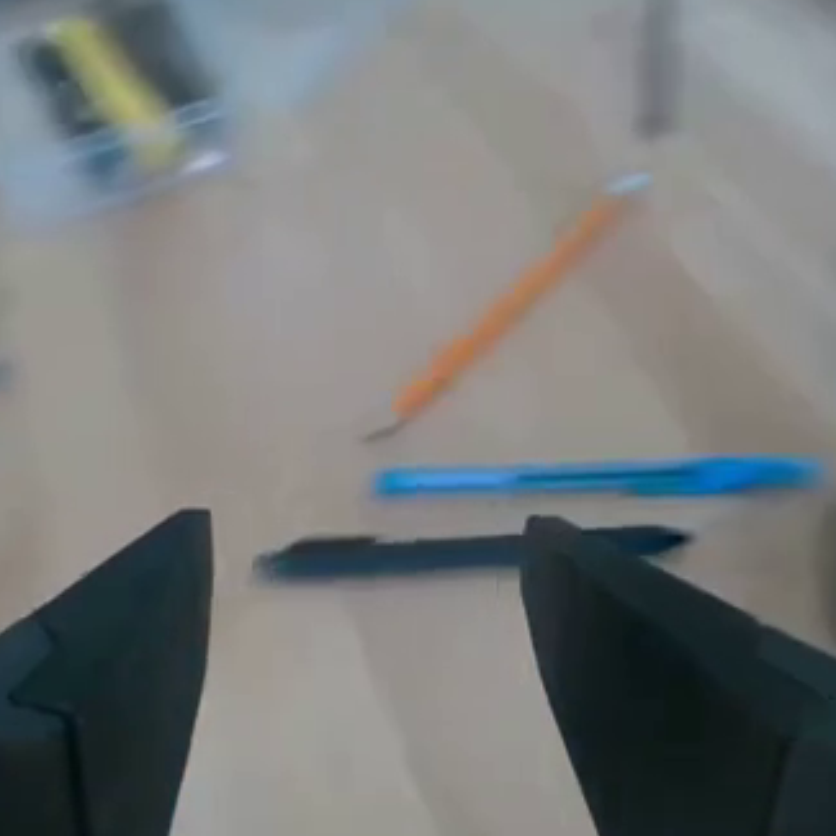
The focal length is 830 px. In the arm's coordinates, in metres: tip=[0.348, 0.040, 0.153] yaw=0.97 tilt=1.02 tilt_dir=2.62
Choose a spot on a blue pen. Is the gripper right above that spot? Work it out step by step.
Blue pen: at (592, 482)
Going straight down, the gripper lands at: (402, 832)
Error right in the image ≈ 0.075 m
Error up in the image ≈ 0.112 m
Image right, in the arm's axes = (cos(yaw), sin(yaw)) = (cos(0.97), sin(0.97)) = (0.565, 0.825)
Image up, in the arm's axes = (-sin(yaw), cos(yaw)) = (-0.825, 0.565)
Move = error right × image right + error up × image up = 0.075 × (0.565, 0.825) + 0.112 × (-0.825, 0.565) = (-0.050, 0.125) m
Target = tip + move = (0.348, 0.040) + (-0.050, 0.125) = (0.298, 0.165) m
Length of the move = √((-0.050)² + 0.125²) = 0.135 m
Lined up (within 0.02 m)? 0.135 ≥ 0.02, so no
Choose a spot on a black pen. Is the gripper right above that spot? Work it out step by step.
Black pen: at (461, 556)
Going straight down, the gripper lands at: (402, 832)
Error right in the image ≈ 0.026 m
Error up in the image ≈ 0.084 m
Image right, in the arm's axes = (cos(yaw), sin(yaw)) = (cos(0.97), sin(0.97)) = (0.565, 0.825)
Image up, in the arm's axes = (-sin(yaw), cos(yaw)) = (-0.825, 0.565)
Move = error right × image right + error up × image up = 0.026 × (0.565, 0.825) + 0.084 × (-0.825, 0.565) = (-0.055, 0.069) m
Target = tip + move = (0.348, 0.040) + (-0.055, 0.069) = (0.293, 0.109) m
Length of the move = √((-0.055)² + 0.069²) = 0.088 m
Lined up (within 0.02 m)? 0.088 ≥ 0.02, so no
